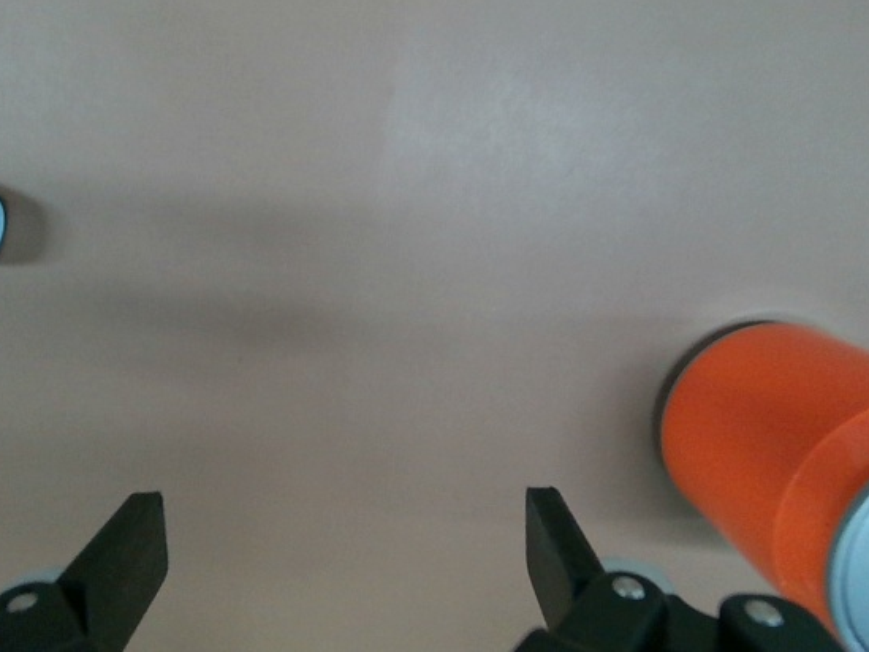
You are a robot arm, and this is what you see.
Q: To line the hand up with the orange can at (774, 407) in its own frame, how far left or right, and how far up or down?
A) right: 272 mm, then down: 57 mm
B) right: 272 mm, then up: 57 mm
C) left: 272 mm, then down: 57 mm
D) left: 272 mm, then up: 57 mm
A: A) right: 272 mm, then down: 57 mm
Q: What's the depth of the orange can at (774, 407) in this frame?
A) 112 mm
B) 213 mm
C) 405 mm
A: C) 405 mm
